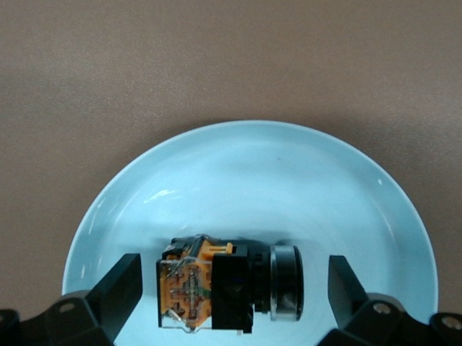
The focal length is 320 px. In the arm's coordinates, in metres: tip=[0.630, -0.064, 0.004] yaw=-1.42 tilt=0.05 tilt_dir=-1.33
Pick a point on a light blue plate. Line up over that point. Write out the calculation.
Light blue plate: at (269, 181)
Spot straight below the gripper: (235, 273)
Gap right in the picture ≈ 0.019 m
Gap up in the picture ≈ 0.047 m
Picture right, in the arm's axes = (cos(yaw), sin(yaw)) = (cos(-1.42), sin(-1.42)) = (0.150, -0.989)
Picture up, in the arm's axes = (-sin(yaw), cos(yaw)) = (0.989, 0.150)
Move = gap right · picture right + gap up · picture up = 0.019 · (0.150, -0.989) + 0.047 · (0.989, 0.150) = (0.049, -0.012) m
Goal = tip + move = (0.630, -0.064) + (0.049, -0.012) = (0.679, -0.076) m
Distance to move = √(0.049² + (-0.012)²) = 0.050 m
Lined up to begin with (within 0.02 m)? 0.050 ≥ 0.02, so no
